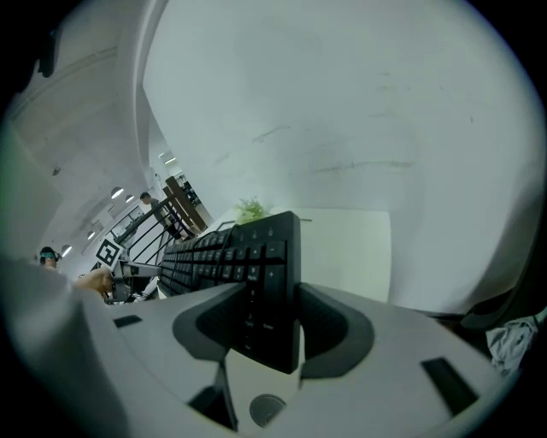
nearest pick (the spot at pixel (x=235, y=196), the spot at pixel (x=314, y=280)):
The spot at pixel (x=314, y=280).
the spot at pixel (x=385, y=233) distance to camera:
0.266 metres.
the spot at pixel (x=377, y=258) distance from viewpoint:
0.232 metres.
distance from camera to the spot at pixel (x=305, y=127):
0.310 metres.
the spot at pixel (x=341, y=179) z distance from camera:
0.345 metres.
